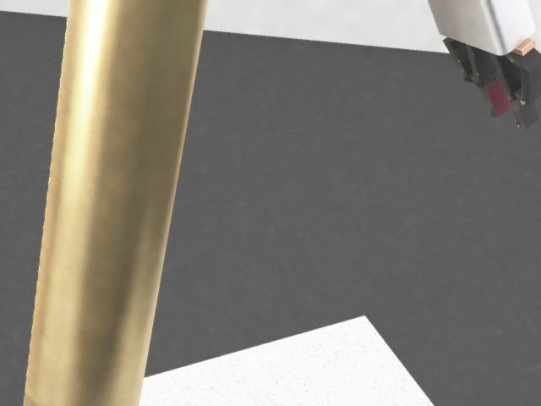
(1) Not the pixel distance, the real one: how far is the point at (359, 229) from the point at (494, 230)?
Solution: about 0.3 m
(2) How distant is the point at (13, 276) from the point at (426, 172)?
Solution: about 1.0 m
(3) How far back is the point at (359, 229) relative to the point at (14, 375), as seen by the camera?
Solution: about 0.4 m
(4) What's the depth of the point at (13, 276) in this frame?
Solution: about 2.7 m
